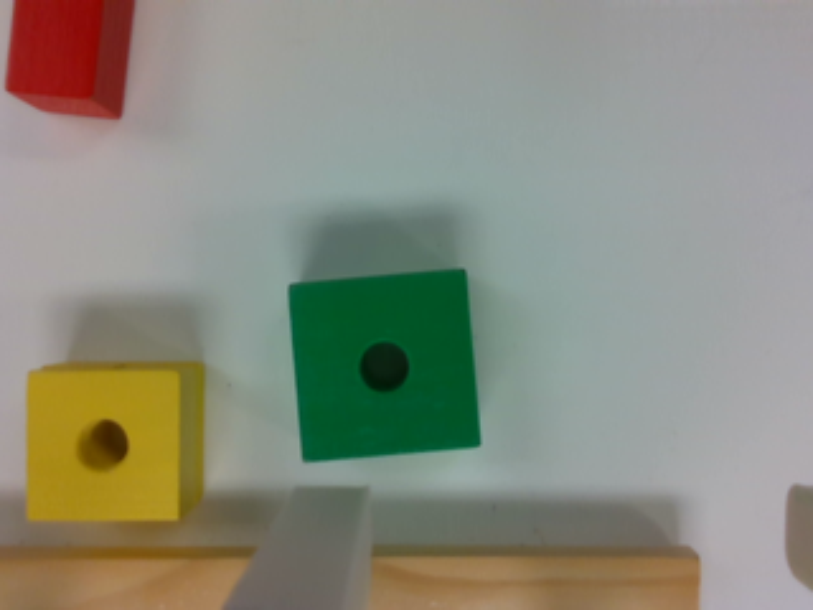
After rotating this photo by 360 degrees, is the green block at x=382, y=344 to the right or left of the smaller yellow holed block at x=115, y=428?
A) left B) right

B)

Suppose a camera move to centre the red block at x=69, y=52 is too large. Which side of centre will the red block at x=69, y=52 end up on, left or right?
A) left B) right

B)

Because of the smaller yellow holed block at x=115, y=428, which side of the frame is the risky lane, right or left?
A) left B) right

A)

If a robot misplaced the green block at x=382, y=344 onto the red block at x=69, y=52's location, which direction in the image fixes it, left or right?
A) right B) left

A)

